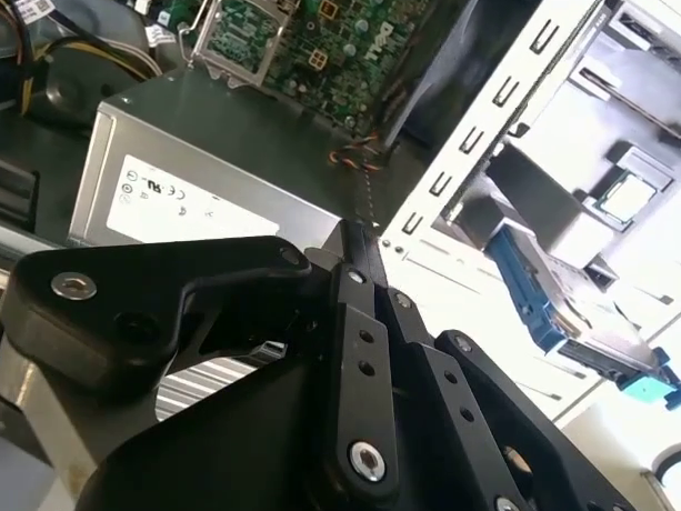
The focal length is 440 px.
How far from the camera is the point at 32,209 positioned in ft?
0.722

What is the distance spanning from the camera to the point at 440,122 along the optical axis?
0.635ft

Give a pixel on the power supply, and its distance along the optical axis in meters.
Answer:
(192, 160), 0.203 meters

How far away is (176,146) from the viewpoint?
20.0cm

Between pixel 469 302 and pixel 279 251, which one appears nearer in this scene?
pixel 279 251

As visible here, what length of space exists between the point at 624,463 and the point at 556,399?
1886 millimetres

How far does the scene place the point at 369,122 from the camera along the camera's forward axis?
33.3 cm

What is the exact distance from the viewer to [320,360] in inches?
3.46

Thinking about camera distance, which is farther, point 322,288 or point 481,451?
point 322,288

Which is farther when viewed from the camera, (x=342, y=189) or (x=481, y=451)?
(x=342, y=189)

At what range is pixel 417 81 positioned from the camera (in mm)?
195

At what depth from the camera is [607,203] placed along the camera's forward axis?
36.4cm

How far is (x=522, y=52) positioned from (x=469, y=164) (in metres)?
0.046

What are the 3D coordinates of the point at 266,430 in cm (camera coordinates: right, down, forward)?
(-1.2, 2.7, 6.8)

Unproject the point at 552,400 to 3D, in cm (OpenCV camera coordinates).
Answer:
(25.0, 17.1, 51.4)

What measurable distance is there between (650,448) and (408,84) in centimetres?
227.0

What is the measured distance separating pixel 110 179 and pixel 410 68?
161mm

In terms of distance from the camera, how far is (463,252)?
410mm
